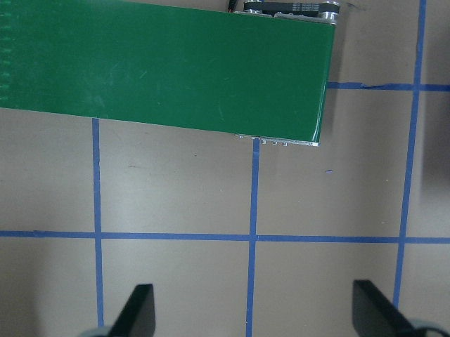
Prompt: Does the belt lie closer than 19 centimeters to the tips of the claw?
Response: no

